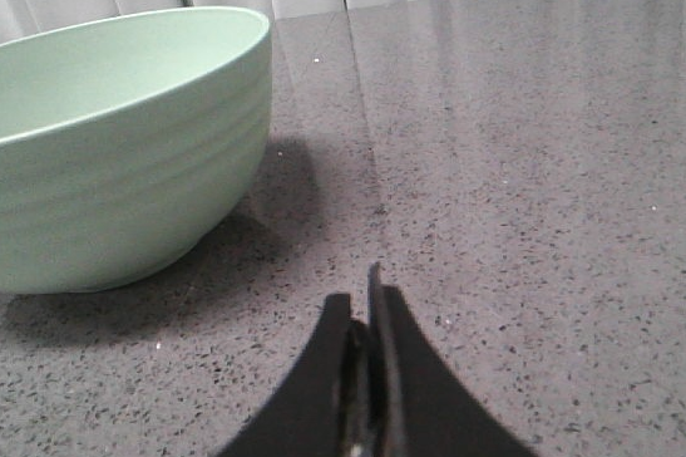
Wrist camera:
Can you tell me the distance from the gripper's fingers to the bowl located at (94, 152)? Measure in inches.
about 5.4 inches
